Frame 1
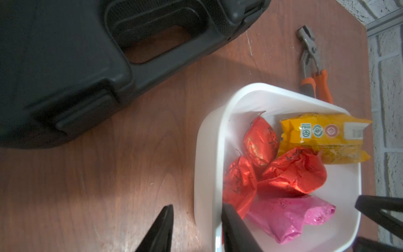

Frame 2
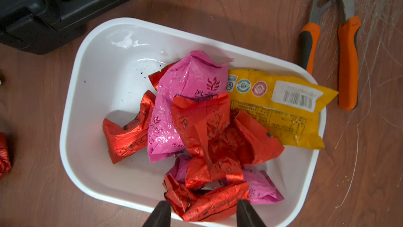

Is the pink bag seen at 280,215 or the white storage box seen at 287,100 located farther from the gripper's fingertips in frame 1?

white storage box

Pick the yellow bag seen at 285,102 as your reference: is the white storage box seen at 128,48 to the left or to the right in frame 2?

left

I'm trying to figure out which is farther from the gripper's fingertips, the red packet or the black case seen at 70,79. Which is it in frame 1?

red packet

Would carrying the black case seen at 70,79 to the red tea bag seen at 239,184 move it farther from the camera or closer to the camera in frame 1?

farther

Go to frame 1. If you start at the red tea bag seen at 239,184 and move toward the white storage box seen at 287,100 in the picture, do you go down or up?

up

